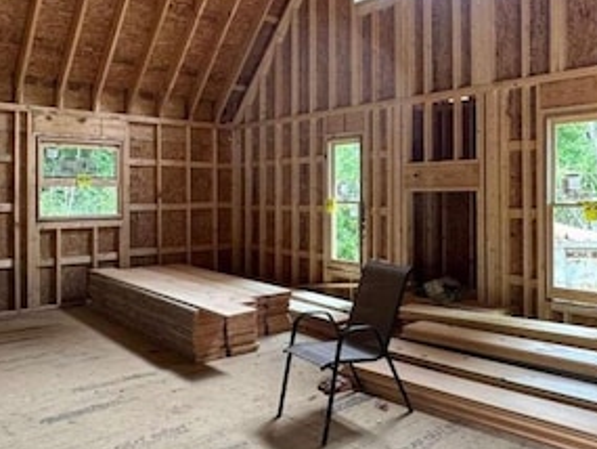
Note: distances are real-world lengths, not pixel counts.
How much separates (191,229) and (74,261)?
1524 mm

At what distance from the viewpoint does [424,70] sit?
219 inches

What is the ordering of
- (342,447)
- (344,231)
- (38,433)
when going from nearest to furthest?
1. (342,447)
2. (38,433)
3. (344,231)

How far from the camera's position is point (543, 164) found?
439 centimetres

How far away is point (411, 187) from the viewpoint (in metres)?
5.77

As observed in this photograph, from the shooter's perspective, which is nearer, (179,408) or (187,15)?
(179,408)

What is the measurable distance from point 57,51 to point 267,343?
15.2 feet

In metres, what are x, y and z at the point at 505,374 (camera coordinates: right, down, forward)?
(1.49, 1.07, 3.70)

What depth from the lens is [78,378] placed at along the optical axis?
4.97 metres

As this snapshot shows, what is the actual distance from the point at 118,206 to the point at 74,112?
4.43 ft

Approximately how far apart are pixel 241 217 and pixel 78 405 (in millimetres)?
4679

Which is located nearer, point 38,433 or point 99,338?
point 38,433

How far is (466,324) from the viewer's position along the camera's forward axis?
4.63m

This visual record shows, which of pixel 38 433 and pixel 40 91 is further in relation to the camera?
pixel 40 91

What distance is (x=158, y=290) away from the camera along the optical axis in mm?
6257

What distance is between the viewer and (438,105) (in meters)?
5.63

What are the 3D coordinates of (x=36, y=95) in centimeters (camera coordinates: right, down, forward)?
(-319, -169, 785)

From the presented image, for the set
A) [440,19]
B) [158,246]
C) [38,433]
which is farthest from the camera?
[158,246]

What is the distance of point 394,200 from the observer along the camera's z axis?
19.6 ft

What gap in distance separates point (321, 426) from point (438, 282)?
8.09ft

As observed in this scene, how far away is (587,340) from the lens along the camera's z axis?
3.78 m

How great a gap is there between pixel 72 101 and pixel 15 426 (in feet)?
16.6

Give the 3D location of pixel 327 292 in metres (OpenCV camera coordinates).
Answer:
(0.42, 0.81, 6.76)
